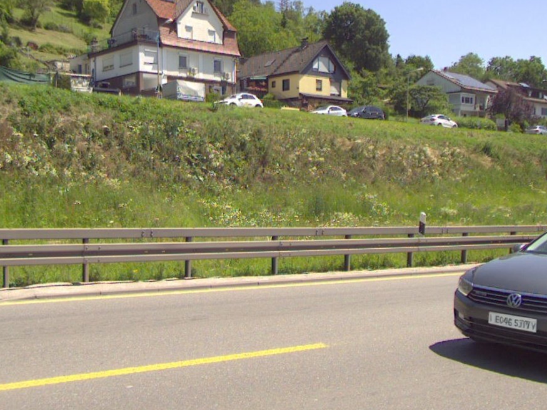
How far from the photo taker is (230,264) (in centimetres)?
1226

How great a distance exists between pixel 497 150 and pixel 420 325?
49.1 m

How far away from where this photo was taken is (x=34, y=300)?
787cm

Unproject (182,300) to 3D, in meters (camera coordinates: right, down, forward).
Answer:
(-1.32, 1.31, 8.74)

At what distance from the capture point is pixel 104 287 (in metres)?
9.19

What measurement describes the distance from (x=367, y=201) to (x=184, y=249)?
2025cm

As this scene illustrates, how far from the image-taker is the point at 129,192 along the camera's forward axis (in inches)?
792

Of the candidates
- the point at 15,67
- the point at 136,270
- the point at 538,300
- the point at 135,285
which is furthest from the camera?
the point at 15,67

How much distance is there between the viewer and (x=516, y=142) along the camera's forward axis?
60424 mm

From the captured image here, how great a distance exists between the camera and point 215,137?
28.9 meters

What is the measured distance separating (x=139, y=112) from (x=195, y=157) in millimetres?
3498

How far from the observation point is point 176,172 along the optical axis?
24831 millimetres

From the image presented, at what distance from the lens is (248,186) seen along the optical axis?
26618mm

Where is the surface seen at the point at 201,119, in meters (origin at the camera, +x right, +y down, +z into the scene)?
(-3.44, -3.91, 28.92)

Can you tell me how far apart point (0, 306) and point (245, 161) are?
21875 millimetres

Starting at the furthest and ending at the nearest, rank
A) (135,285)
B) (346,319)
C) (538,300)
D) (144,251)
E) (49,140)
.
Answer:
(49,140)
(144,251)
(135,285)
(346,319)
(538,300)

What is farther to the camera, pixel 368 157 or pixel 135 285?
pixel 368 157

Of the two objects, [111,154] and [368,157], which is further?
[368,157]

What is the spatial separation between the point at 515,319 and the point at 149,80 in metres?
55.1

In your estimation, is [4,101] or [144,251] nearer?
[144,251]

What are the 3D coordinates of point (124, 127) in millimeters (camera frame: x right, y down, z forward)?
(-6489, -3257, 26052)

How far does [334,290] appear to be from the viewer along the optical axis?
10273mm

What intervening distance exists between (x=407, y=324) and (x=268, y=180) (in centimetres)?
2181
